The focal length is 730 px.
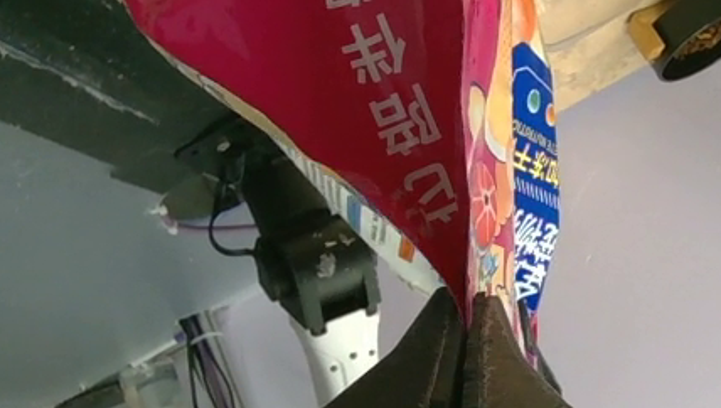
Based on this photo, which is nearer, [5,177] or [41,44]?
[41,44]

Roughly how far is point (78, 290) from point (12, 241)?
0.460 ft

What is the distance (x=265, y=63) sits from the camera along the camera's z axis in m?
0.14

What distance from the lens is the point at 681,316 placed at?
775 millimetres

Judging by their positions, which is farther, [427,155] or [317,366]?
[317,366]

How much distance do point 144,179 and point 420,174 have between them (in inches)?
19.81

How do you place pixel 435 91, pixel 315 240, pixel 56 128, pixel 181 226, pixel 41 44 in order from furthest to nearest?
pixel 181 226, pixel 315 240, pixel 56 128, pixel 41 44, pixel 435 91

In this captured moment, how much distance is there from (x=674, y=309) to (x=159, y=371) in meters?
0.67

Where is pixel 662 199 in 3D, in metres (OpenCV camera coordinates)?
(0.356, -0.004, 0.808)

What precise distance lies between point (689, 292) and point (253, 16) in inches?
30.04

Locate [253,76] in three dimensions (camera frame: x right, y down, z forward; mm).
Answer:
(-19, -24, 140)

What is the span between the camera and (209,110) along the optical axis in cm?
55.0

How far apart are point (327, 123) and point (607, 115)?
2.561 feet

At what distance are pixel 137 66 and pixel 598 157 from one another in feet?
1.84

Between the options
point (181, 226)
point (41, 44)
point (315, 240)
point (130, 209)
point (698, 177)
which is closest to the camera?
point (41, 44)

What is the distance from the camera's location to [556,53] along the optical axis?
0.70 m

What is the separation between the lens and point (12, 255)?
632 millimetres

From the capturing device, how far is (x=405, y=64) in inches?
5.18

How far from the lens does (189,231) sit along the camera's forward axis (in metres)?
0.72

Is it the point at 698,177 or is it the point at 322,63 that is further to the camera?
the point at 698,177

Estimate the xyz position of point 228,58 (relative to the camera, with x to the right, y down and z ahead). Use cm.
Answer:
(-2.3, -2.7, 13.9)

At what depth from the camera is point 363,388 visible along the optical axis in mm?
95

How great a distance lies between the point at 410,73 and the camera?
0.13 meters
